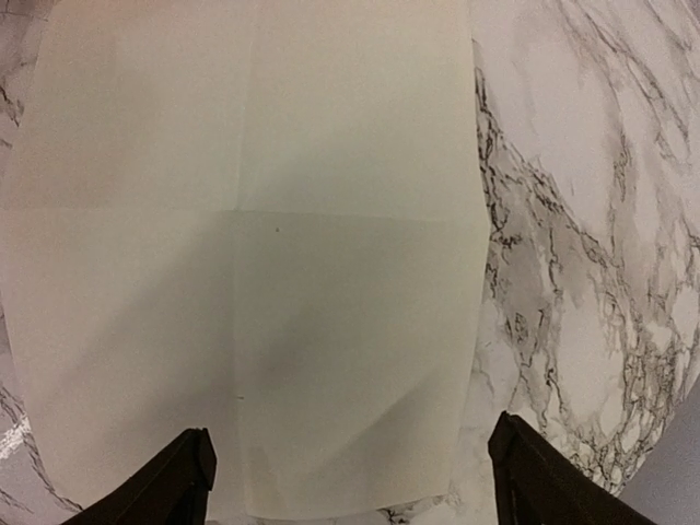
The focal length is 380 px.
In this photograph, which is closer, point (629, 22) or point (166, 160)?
point (166, 160)

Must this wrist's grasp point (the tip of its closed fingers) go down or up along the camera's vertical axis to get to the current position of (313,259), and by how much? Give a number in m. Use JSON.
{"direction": "up", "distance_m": 0.052}

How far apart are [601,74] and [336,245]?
181mm

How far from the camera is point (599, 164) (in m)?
0.163

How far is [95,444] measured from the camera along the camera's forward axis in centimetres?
12.0

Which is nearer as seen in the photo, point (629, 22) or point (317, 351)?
point (317, 351)

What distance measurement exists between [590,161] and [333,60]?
0.448 feet

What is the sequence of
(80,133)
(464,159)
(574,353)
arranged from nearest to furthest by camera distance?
(80,133)
(464,159)
(574,353)

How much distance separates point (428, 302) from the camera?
0.145 m

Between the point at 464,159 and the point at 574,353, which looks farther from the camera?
the point at 574,353

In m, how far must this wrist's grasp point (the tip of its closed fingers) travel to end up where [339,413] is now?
0.048

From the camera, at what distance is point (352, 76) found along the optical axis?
0.437 feet

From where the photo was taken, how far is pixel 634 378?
0.181m

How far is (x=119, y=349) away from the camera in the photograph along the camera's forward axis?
0.121 m

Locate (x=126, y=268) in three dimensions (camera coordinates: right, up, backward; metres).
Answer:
(-0.077, -0.003, -0.121)

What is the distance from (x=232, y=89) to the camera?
12.4 centimetres

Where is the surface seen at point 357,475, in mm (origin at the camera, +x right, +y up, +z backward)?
(7, -92, -144)

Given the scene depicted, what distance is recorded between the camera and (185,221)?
0.124 meters

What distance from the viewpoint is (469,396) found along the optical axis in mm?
153

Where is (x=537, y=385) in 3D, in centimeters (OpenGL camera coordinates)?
(9.6, -6.1, -16.1)

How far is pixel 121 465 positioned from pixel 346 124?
0.165 metres

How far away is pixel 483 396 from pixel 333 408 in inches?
2.72

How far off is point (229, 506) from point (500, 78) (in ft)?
0.731

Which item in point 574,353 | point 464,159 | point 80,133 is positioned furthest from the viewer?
point 574,353

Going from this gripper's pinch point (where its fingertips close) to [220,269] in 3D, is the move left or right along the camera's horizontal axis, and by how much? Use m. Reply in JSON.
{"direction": "left", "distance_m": 0.043}

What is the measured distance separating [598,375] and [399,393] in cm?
12.4

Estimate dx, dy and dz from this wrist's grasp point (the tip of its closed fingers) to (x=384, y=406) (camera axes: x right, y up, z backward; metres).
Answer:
(0.016, -0.007, -0.051)
